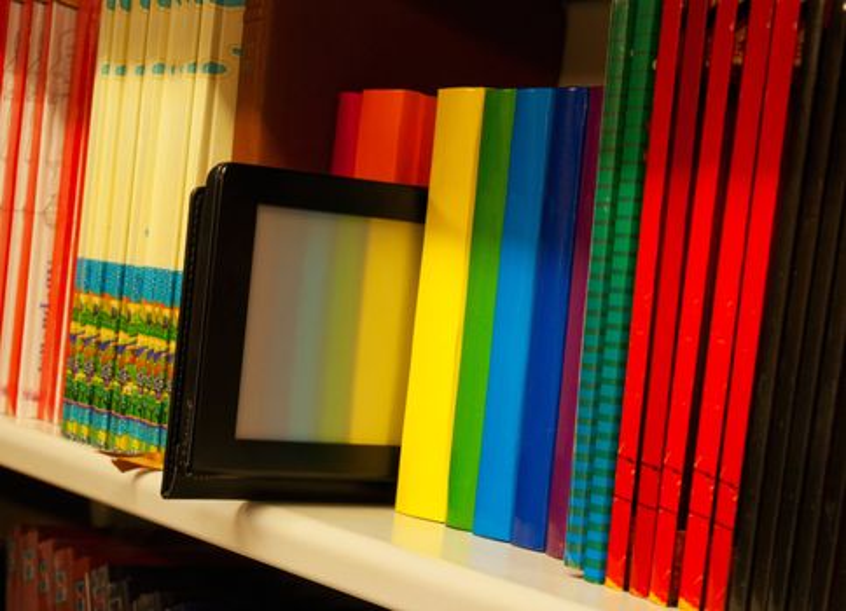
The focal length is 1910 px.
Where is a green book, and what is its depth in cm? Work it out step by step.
Position in the image: (481, 306)
Edge pixels: (457, 526), (502, 89)
Apparent size = √((502 - 457)² + (526 - 89)²) = 439 px
Physical size ≈ 18.1 cm
Distance = focal length · physical size / apparent size = 1910 · 18.1 / 439 = 78.7 cm
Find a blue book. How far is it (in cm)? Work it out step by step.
Position in the image: (547, 322)
Edge pixels: (527, 545), (572, 88)
Apparent size = √((572 - 527)² + (545 - 88)²) = 459 px
Physical size ≈ 18.5 cm
Distance = focal length · physical size / apparent size = 1910 · 18.5 / 459 = 77.0 cm
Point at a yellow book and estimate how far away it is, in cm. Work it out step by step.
Position in the image: (439, 306)
Edge pixels: (418, 515), (464, 89)
Apparent size = √((464 - 418)² + (515 - 89)²) = 428 px
Physical size ≈ 18.0 cm
Distance = focal length · physical size / apparent size = 1910 · 18.0 / 428 = 80.3 cm
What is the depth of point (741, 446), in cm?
68.3
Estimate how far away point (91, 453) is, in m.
0.882
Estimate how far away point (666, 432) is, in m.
0.703
